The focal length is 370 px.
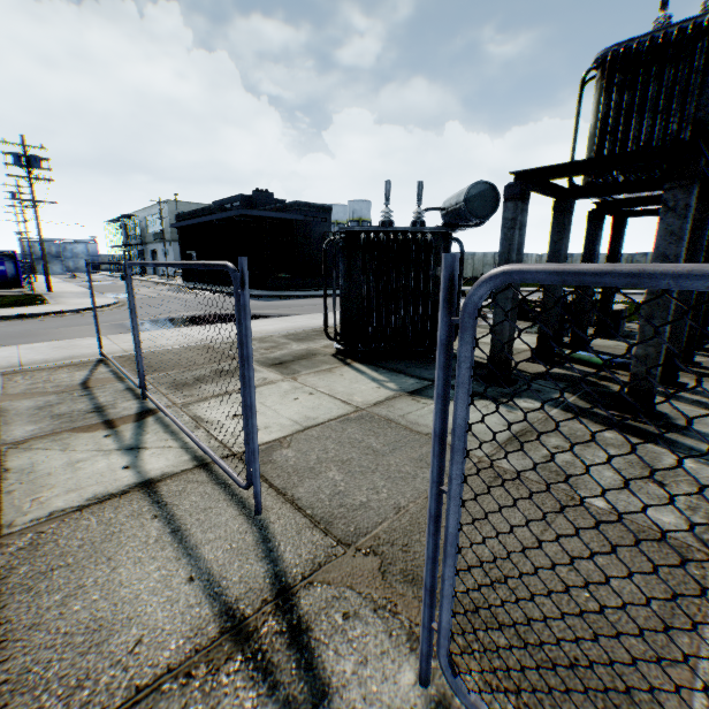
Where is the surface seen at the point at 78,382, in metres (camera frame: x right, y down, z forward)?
(-5.07, 0.51, 6.81)

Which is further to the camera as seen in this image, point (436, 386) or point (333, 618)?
point (333, 618)

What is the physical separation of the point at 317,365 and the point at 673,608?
647cm

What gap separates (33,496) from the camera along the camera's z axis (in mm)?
3533

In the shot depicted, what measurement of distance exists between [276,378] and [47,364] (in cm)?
520

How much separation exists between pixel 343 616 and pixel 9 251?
131 feet

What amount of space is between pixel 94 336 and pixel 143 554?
11512 mm

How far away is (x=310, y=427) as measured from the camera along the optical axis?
5020 mm

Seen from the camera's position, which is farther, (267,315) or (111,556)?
(267,315)

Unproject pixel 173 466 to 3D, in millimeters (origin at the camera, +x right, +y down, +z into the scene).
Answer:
(-1979, 1222, 4052)

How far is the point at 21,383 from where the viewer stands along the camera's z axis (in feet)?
22.1

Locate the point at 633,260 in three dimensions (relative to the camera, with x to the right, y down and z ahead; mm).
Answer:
(31176, -10510, 40831)

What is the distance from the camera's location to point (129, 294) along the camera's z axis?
5537 mm

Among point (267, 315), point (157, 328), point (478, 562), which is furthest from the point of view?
point (267, 315)

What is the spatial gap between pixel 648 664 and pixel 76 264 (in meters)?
89.5

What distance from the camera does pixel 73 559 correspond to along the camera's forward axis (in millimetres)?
2793

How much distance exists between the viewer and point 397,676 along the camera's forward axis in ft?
6.64

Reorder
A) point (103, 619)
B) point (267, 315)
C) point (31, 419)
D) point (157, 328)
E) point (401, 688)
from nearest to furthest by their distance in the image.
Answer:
point (401, 688) < point (103, 619) < point (31, 419) < point (157, 328) < point (267, 315)

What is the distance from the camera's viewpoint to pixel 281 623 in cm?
231

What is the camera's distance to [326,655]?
6.98 feet

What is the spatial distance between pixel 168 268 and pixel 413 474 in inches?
2238

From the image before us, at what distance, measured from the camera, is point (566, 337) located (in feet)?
36.6

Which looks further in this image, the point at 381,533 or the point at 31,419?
the point at 31,419
